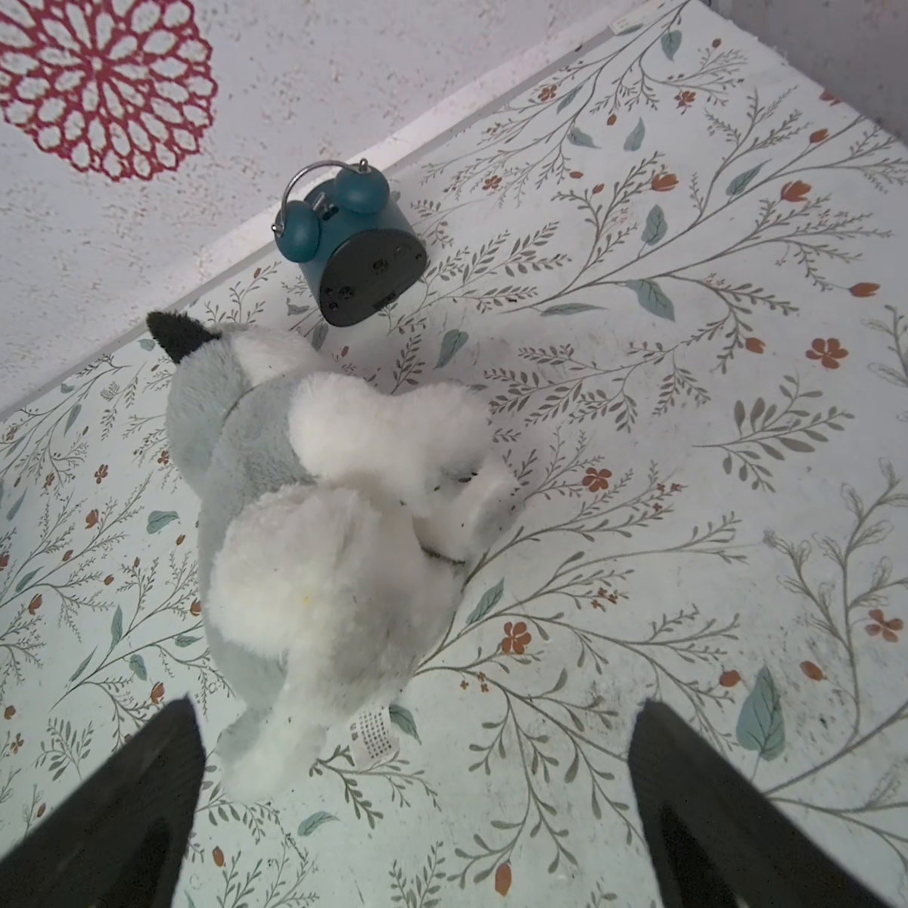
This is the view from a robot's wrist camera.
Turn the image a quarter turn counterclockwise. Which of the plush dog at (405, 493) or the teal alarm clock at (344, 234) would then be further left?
The teal alarm clock
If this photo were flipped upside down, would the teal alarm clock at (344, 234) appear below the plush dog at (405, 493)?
Yes
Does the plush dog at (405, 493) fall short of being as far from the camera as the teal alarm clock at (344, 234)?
Yes
